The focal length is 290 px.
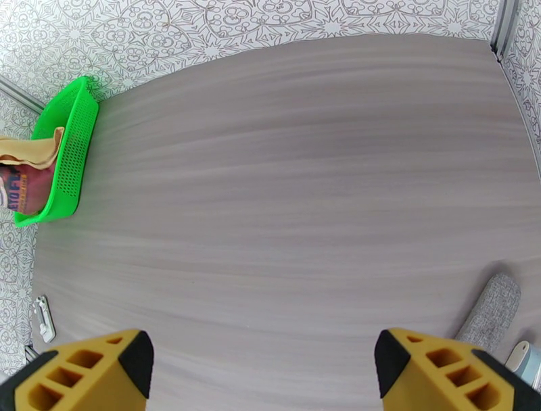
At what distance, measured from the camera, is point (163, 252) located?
0.411 metres

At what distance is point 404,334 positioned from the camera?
0.264 ft

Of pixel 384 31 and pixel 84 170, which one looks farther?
pixel 84 170

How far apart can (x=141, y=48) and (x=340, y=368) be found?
2.173ft

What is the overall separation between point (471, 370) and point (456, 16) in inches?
21.61

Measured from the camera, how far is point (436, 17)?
0.339 meters

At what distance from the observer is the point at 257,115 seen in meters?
0.425

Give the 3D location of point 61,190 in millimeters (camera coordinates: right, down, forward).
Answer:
(-422, -36, 457)

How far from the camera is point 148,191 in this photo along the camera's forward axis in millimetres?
456

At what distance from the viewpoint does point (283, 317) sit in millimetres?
328

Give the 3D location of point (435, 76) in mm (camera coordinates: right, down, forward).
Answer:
(259, -205, 346)

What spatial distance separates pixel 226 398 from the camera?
1.039 ft

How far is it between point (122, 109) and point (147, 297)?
1.414ft

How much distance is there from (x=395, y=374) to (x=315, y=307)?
254mm

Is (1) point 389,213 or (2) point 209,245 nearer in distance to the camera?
(1) point 389,213

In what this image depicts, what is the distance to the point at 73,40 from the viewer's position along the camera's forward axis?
16.27 inches

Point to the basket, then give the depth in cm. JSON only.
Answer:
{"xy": [63, 155], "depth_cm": 46.8}

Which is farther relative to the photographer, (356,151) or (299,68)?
(299,68)
